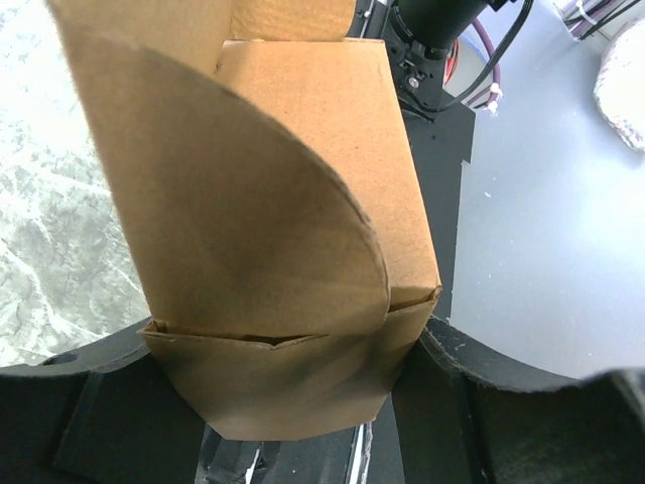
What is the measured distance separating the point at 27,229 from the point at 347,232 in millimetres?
184

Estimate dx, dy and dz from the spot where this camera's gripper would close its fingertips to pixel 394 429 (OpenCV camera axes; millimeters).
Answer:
(48, 87, 74)

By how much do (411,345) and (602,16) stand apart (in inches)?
26.34

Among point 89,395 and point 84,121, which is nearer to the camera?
point 89,395

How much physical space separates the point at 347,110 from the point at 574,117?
0.47m

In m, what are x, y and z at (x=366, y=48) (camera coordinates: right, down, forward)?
(0.015, -0.065, 0.130)

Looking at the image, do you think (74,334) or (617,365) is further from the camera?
(617,365)

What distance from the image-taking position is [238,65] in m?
0.12

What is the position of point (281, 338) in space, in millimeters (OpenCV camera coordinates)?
(-8, 19, 82)

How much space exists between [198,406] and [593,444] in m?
0.10

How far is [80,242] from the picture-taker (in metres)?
0.19

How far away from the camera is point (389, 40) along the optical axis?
1.121 feet

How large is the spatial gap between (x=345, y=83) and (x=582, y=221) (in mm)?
372

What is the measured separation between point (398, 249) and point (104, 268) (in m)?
0.16

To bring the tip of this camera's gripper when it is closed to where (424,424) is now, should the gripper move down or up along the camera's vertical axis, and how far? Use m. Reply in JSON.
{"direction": "down", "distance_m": 0.023}

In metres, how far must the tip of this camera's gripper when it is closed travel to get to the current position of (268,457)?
0.10

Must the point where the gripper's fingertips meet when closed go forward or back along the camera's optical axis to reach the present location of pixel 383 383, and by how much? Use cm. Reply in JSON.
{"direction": "back", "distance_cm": 3.4}

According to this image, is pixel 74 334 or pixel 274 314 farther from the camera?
pixel 74 334

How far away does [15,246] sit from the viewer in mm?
178

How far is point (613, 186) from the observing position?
1.460 ft

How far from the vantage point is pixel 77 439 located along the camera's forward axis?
6.0cm

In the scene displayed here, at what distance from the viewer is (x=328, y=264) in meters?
0.07

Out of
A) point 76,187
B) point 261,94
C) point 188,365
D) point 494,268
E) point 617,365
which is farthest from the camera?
point 617,365

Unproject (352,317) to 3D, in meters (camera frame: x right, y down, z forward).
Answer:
(0.006, 0.014, 0.077)

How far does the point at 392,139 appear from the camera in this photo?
104 mm

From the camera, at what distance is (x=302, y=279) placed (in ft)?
0.23

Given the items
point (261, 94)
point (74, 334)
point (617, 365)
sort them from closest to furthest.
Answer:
point (261, 94) → point (74, 334) → point (617, 365)
